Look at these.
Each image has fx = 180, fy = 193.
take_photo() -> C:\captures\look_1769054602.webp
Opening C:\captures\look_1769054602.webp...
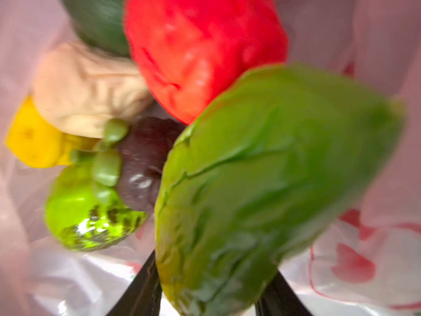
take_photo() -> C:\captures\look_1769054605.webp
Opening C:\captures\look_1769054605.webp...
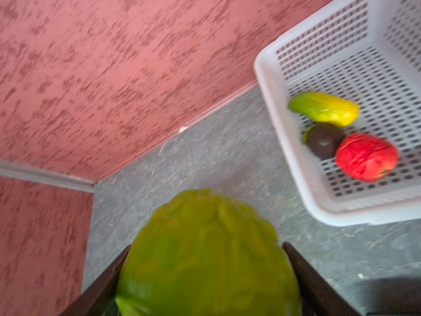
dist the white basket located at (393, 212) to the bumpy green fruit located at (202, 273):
26.5 centimeters
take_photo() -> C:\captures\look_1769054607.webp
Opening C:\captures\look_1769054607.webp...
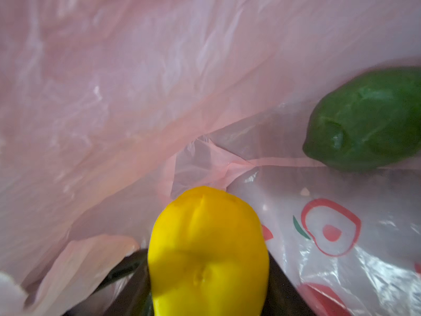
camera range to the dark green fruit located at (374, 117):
12.2 centimeters
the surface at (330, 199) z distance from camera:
17.6 centimeters
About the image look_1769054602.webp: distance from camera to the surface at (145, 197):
9.8 centimeters
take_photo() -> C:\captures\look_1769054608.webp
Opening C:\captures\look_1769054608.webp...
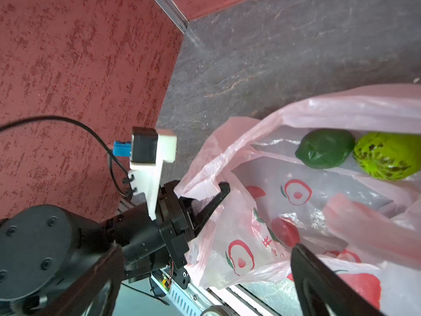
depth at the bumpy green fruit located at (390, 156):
24.1 centimeters
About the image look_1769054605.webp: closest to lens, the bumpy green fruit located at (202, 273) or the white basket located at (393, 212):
The bumpy green fruit
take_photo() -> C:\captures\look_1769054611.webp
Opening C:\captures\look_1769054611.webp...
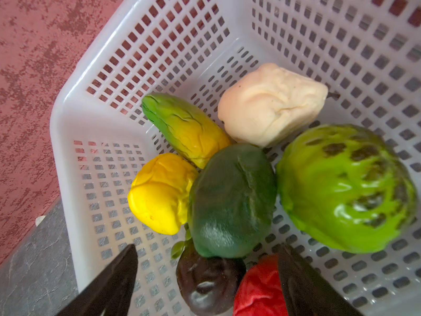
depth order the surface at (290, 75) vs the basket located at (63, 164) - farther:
The basket located at (63, 164)
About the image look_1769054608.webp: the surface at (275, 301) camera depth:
33.7 centimeters
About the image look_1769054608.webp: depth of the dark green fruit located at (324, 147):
29.9 centimeters
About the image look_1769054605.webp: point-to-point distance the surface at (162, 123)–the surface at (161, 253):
57.3 centimeters
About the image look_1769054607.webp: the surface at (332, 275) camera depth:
16.6 centimeters
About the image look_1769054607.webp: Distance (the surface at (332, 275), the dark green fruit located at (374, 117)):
13.3 centimeters
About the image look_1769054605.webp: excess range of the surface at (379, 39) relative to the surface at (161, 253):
29.3 centimeters
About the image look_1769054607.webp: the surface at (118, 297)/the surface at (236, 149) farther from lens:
The surface at (236, 149)
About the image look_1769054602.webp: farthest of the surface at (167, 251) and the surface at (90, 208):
The surface at (90, 208)
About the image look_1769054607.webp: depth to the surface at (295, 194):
19.8 centimeters
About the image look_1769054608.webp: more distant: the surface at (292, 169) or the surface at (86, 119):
The surface at (86, 119)
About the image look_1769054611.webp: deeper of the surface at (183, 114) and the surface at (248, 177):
The surface at (183, 114)
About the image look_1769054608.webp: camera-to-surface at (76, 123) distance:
52.7 centimeters
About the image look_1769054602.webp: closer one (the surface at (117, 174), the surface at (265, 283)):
The surface at (265, 283)
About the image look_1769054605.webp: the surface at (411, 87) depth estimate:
32.0 centimeters
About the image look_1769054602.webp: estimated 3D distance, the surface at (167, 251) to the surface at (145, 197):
3.7 centimeters
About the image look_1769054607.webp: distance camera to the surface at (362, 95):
12.6 centimeters
